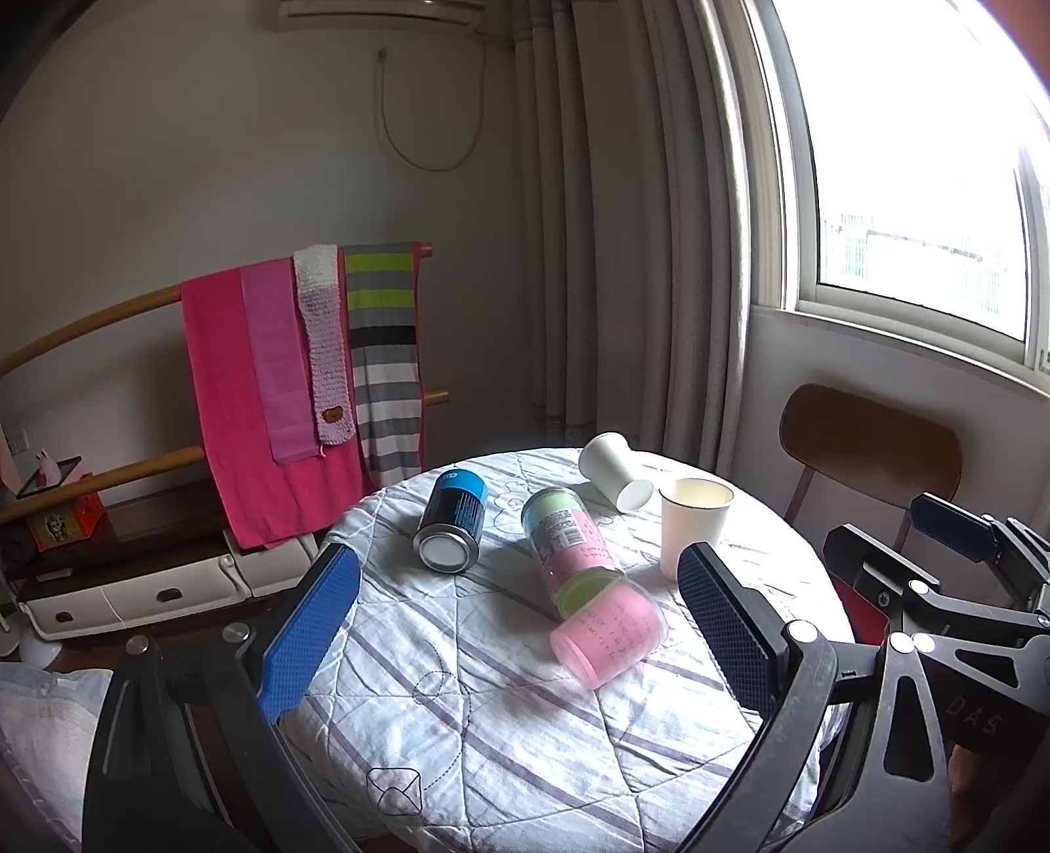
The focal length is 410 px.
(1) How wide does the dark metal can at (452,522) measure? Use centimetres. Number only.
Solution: 6.2
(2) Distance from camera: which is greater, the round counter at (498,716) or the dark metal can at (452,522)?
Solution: dark metal can
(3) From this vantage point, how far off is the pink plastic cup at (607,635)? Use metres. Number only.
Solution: 0.243
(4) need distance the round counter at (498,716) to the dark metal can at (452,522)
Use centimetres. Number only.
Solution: 18.6
